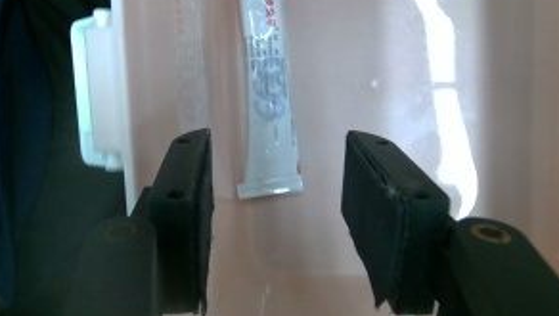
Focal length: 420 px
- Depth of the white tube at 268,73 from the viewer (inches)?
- The camera is 8.1 in from the white tube at 268,73.
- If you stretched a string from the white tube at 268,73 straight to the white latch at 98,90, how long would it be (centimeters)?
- Roughly 11.4 cm in a straight line.
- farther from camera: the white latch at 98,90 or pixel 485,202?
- pixel 485,202
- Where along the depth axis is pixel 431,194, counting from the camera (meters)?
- Looks like 0.078 m.
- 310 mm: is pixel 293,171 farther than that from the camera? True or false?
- false
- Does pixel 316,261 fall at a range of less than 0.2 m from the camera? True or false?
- false
